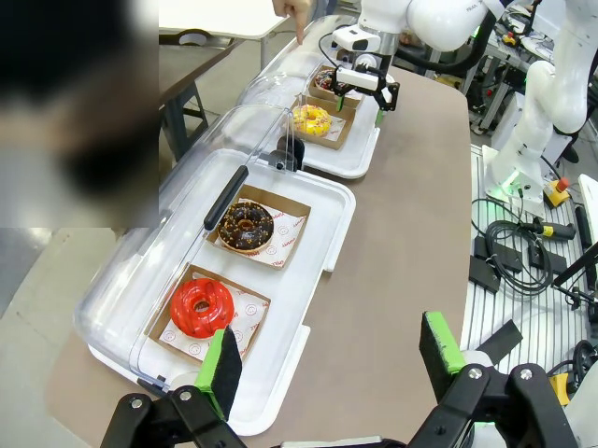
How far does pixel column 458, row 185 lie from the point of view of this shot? 27.3 inches
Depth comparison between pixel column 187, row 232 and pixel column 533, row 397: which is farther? pixel column 187, row 232
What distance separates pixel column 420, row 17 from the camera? 18.6 inches
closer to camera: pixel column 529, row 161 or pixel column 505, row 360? pixel column 505, row 360
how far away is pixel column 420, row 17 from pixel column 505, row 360 28.1 inches
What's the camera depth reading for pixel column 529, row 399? 3.1 inches
